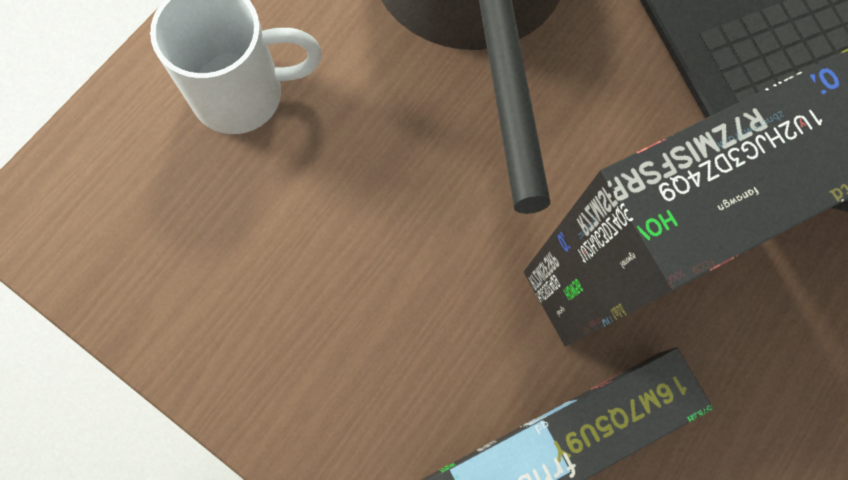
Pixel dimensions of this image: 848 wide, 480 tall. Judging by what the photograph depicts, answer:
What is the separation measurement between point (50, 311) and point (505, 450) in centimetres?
33.3

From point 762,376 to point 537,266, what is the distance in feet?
0.610

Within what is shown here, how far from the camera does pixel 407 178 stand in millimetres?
548

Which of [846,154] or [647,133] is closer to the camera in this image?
[846,154]

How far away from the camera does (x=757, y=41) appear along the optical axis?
573mm

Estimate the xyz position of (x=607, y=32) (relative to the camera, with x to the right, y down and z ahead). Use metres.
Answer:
(0.149, -0.168, 0.585)

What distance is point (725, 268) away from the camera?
0.537m

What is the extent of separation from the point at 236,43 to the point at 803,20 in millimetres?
449

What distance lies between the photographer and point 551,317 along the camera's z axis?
51.5cm

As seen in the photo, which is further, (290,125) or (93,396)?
(93,396)

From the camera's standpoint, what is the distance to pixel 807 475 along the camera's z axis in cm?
50.0

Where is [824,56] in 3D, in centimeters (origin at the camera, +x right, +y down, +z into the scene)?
(31.7, -14.5, 57.2)

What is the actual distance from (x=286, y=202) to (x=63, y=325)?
0.586 ft

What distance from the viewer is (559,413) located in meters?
0.471

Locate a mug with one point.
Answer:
[216, 48]

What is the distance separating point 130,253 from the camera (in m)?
0.526

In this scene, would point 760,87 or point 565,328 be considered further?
point 760,87

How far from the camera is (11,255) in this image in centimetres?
52.3
